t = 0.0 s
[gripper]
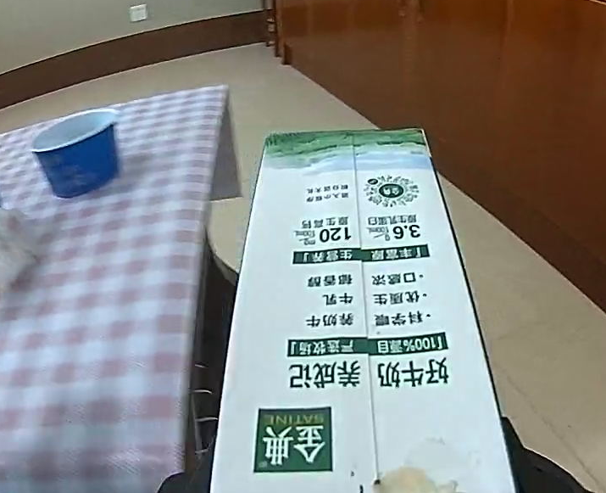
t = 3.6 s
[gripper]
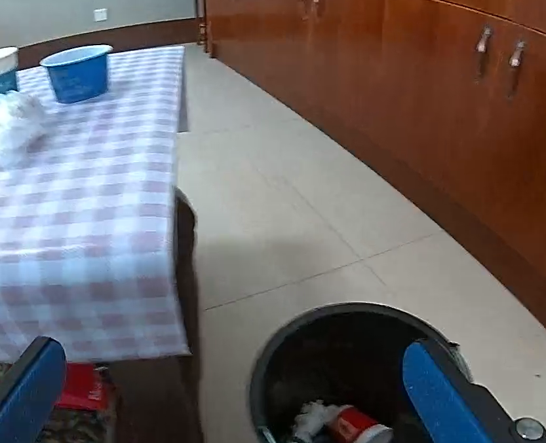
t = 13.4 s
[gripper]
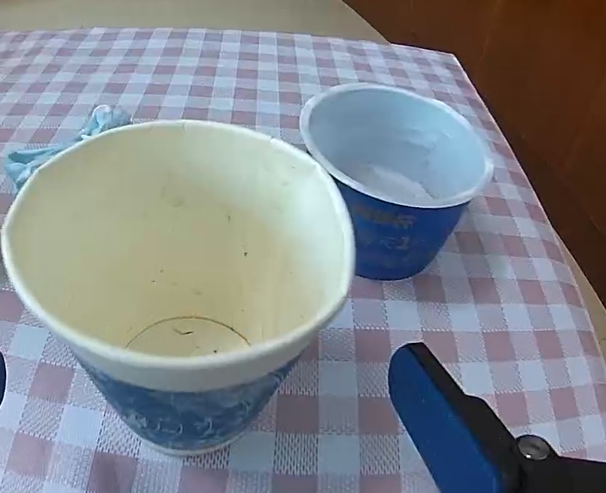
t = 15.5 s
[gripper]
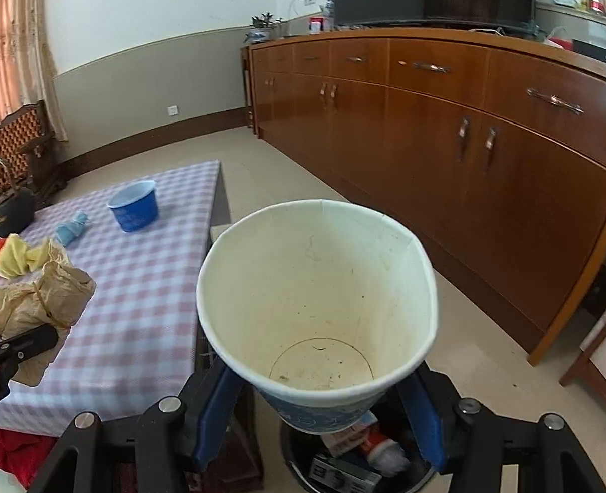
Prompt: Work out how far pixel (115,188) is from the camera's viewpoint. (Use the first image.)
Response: 16.7 in, roughly.

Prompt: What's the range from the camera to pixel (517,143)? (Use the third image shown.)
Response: Approximately 41.3 in.

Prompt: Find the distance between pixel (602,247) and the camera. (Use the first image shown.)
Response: 33.0 in or so.

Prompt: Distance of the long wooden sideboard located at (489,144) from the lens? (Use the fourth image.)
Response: Depth: 24.7 in.

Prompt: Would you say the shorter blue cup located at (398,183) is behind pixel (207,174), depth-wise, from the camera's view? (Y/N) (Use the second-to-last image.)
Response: Y

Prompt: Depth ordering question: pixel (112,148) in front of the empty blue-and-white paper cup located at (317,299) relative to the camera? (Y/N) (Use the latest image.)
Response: N

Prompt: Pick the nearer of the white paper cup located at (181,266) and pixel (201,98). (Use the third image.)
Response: The white paper cup located at (181,266) is in front.

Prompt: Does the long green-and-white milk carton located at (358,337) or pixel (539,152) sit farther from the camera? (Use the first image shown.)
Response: The farther one is pixel (539,152).

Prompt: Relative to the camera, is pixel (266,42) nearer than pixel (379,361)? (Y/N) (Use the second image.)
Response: N

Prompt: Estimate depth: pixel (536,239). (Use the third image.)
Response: Depth: 9.2 in.

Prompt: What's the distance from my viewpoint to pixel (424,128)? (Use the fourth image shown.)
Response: Maybe 32.5 in.

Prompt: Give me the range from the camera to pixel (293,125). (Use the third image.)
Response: 10.5 in, roughly.

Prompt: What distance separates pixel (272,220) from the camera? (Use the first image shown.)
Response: Around 5.2 in.

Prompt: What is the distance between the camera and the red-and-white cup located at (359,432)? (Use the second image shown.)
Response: 19.8 in, roughly.

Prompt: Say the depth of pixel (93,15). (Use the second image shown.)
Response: Maybe 90.1 in.

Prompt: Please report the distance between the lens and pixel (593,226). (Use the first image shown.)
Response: Somewhere near 33.4 in.

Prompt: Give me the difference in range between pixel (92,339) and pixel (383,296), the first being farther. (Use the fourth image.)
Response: That's about 5.7 in.

